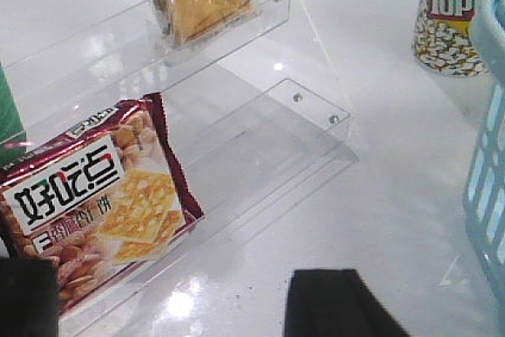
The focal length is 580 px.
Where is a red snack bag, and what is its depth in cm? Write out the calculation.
Location: (95, 203)
Edge pixels: (10, 252), (175, 157)
Size in the image = √((175 − 10)² + (252 − 157)²) = 190 px
Actual size ≈ 13.5 cm
Depth = focal length × actual size ÷ size in the image = 580 × 13.5 ÷ 190 = 41.2 cm
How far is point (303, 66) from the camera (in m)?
0.624
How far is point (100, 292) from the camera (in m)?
0.425
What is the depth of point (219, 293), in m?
0.439
